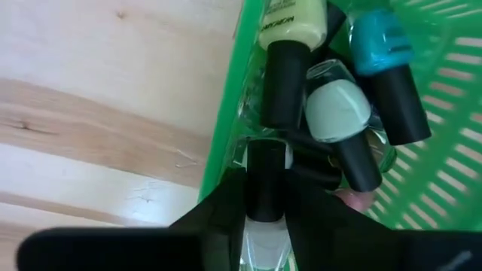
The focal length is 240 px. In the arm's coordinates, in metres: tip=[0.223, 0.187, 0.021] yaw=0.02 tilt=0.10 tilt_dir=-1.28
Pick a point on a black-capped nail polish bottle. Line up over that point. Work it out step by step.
Black-capped nail polish bottle: pixel (265, 177)
Spot straight below the gripper: (265, 177)
Gap right in the picture ≈ -0.002 m
Gap up in the picture ≈ 0.010 m
Picture right, in the arm's axes = (cos(yaw), sin(yaw)) = (cos(0.02), sin(0.02)) = (1.000, 0.020)
Picture up, in the arm's axes = (-sin(yaw), cos(yaw)) = (-0.020, 1.000)
Move = gap right * picture right + gap up * picture up = -0.002 * (1.000, 0.020) + 0.010 * (-0.020, 1.000) = (-0.002, 0.010) m
New position = tip + move = (0.223, 0.187) + (-0.002, 0.010) = (0.221, 0.197) m
Distance to move = sqrt((-0.002)^2 + 0.010^2) = 0.010 m
Already lined up (within 0.02 m)? 0.010 < 0.02, so yes
